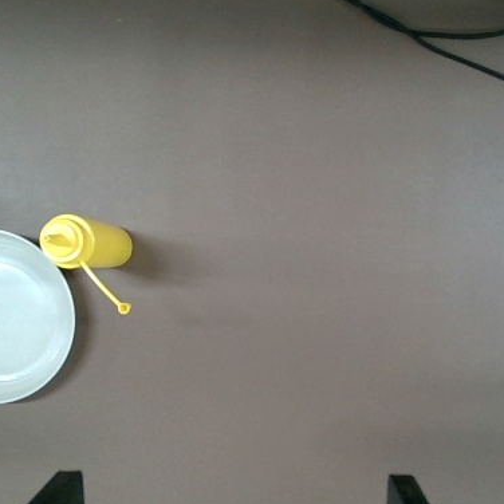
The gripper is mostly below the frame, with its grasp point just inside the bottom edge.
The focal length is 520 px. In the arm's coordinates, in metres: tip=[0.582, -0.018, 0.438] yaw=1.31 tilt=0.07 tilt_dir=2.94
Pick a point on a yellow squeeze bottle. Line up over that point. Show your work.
Yellow squeeze bottle: pixel (75, 241)
Where the gripper would land: (263, 333)
Error right in the image ≈ -0.158 m
Error up in the image ≈ 0.099 m
Image right, in the arm's axes = (cos(yaw), sin(yaw)) = (cos(1.31), sin(1.31)) = (0.258, 0.966)
Image up, in the arm's axes = (-sin(yaw), cos(yaw)) = (-0.966, 0.258)
Move = error right * image right + error up * image up = -0.158 * (0.258, 0.966) + 0.099 * (-0.966, 0.258) = (-0.136, -0.127) m
Goal = tip + move = (0.582, -0.018) + (-0.136, -0.127) = (0.446, -0.145) m
Length of the move = sqrt((-0.136)^2 + (-0.127)^2) = 0.186 m
Lined up to begin with (within 0.02 m)? 0.186 >= 0.02, so no
